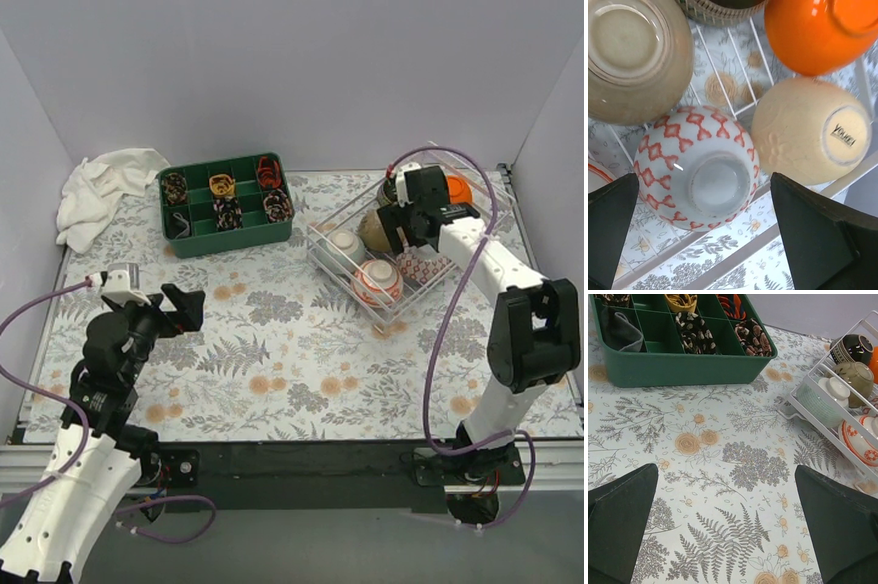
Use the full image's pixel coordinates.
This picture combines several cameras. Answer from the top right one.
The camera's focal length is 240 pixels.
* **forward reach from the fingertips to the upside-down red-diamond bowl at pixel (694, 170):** 1.3 centimetres
